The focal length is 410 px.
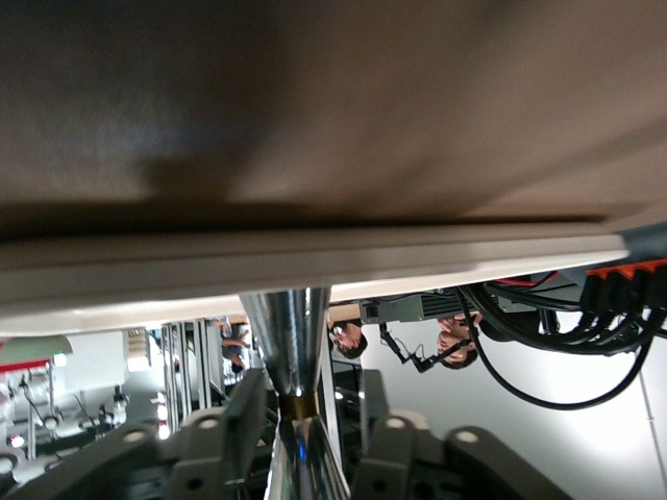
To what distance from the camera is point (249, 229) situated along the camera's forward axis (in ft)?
0.301

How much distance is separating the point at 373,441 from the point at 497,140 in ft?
0.267

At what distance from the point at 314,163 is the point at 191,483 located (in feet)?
0.236

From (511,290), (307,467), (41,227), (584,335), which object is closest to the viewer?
(41,227)

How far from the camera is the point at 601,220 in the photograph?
0.512ft

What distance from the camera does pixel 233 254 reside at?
0.265 feet

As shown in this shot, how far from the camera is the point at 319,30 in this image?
3.5 cm

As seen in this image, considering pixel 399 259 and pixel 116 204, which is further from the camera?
pixel 399 259

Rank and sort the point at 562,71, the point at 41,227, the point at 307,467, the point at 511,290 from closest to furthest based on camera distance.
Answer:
1. the point at 562,71
2. the point at 41,227
3. the point at 307,467
4. the point at 511,290

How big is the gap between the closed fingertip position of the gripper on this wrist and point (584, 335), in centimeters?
18.2

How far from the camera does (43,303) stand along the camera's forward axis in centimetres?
6.5

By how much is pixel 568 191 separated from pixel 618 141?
3.0 cm

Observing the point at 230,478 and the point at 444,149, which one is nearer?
the point at 444,149

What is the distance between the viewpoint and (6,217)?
2.45 inches

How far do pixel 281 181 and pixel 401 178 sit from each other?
0.88 inches

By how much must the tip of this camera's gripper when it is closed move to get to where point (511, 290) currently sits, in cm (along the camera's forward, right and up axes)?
(16.0, 15.1, 3.4)

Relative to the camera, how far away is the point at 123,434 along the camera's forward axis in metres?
0.107

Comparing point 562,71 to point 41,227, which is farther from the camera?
point 41,227

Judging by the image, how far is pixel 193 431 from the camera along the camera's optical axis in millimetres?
113

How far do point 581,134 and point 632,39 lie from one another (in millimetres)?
25

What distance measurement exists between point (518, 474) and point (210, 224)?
0.293 feet

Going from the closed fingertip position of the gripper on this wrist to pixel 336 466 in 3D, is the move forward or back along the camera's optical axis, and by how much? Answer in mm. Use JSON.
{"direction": "back", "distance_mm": 31}

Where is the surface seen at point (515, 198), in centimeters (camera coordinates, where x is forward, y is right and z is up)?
(10.0, 4.4, 1.4)

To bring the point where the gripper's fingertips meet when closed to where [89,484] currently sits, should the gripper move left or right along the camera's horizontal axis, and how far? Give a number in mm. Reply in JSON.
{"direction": "left", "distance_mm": 46}

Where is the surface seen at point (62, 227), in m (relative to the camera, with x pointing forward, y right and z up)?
(0.070, -0.048, 0.005)

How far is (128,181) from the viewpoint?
0.057 meters

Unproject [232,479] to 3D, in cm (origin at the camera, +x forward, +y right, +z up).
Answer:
(9.0, -2.3, -5.0)
